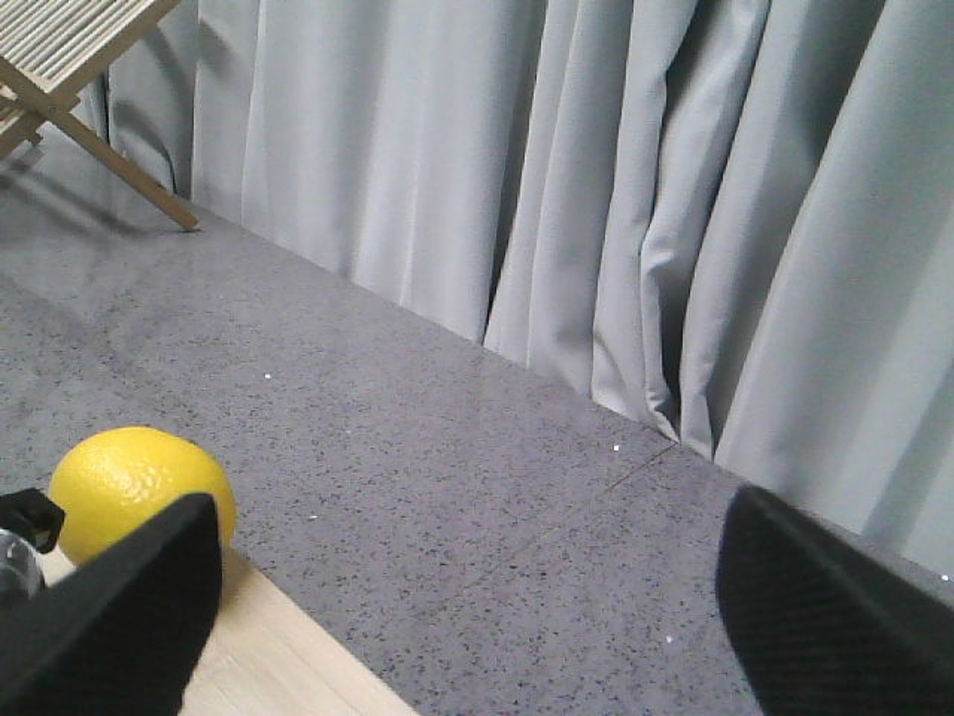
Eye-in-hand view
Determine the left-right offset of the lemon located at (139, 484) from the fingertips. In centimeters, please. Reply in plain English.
Close to 13.6 cm left.
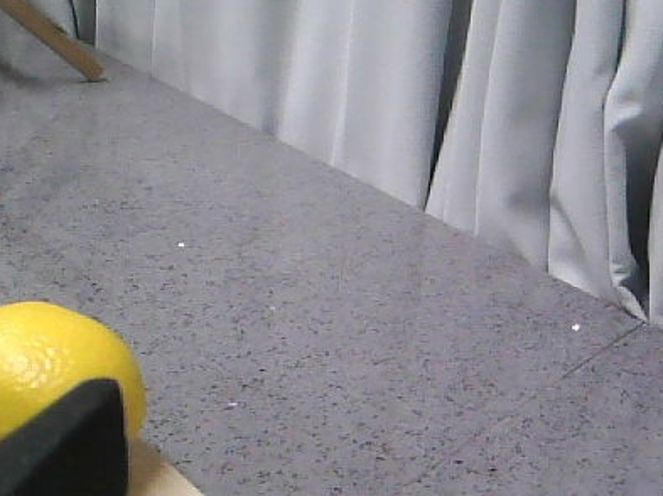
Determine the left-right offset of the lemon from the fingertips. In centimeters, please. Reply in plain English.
Close to 13.5 cm left.
